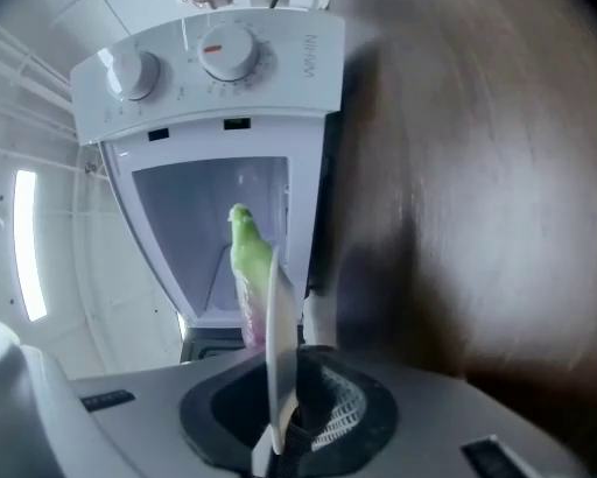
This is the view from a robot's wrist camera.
Tell me the distance between the camera and pixel [174, 315]. Use inches. Reply in plain English. Answer: The camera is separated from pixel [174, 315] by 122.2 inches.
Range to pixel [183, 236], in inches? Reply in plain English. Answer: Pixel [183, 236] appears at a camera distance of 10.6 inches.
Compare the depth of pixel [175, 359] and pixel [408, 128]; which is closer to the camera? Reply in plain English. Answer: Pixel [175, 359] and pixel [408, 128] differ in depth, and the closer of them is pixel [408, 128].
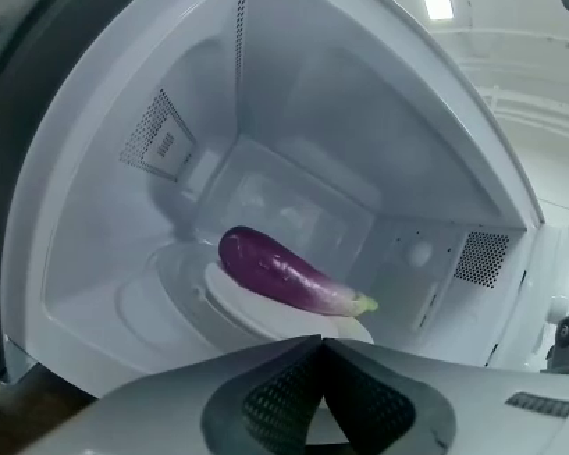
Tell me the distance between the camera and pixel [509, 219]. Use inches. Reply in plain English. Answer: The camera is separated from pixel [509, 219] by 4.7 inches.
Range to pixel [427, 187], in inches? Reply in plain English. Answer: Pixel [427, 187] appears at a camera distance of 6.8 inches.
